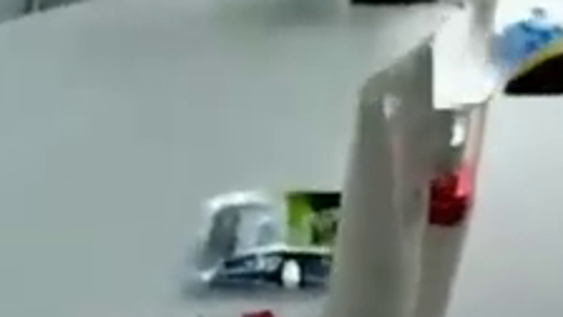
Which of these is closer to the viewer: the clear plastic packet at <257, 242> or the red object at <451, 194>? the red object
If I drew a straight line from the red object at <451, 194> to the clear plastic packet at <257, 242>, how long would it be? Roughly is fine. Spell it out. twenty centimetres
